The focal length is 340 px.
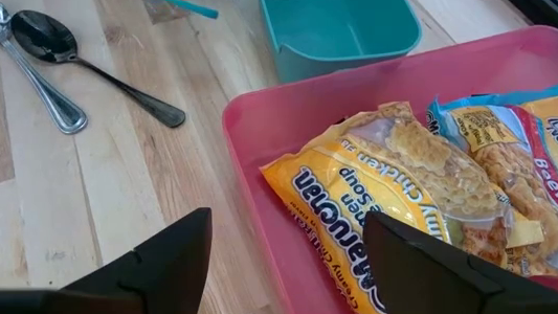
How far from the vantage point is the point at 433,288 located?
0.071 metres

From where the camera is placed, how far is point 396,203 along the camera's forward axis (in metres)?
0.200

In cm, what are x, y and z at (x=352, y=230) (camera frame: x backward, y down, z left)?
(-19.7, 4.2, -4.2)

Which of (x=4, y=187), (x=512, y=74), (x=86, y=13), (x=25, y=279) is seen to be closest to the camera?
(x=25, y=279)

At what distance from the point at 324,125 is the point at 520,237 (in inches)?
5.14

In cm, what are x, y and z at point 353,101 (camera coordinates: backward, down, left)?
(-24.1, -3.9, -5.1)

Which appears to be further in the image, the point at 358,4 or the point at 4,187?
the point at 358,4

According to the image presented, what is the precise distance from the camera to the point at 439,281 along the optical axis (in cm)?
7.0

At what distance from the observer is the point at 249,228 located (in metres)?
0.229

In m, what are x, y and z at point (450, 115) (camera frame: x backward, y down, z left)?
(-0.234, -0.027, -0.114)

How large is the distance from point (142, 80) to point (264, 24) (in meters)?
0.114

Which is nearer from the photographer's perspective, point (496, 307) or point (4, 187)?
point (496, 307)

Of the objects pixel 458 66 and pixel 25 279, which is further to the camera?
pixel 458 66

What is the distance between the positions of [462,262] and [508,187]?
160 mm

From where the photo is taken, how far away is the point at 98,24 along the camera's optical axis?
0.997 feet

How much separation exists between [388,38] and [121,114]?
22.2 centimetres

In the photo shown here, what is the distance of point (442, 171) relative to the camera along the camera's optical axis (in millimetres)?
209

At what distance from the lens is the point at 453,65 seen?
9.45 inches

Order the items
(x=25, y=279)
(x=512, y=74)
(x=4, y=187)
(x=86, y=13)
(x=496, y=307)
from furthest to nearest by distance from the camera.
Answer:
(x=86, y=13), (x=512, y=74), (x=4, y=187), (x=25, y=279), (x=496, y=307)

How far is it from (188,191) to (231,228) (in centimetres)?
4.1

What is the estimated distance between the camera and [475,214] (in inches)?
7.55

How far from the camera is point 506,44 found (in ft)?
0.838

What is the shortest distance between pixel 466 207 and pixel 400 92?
0.307 feet
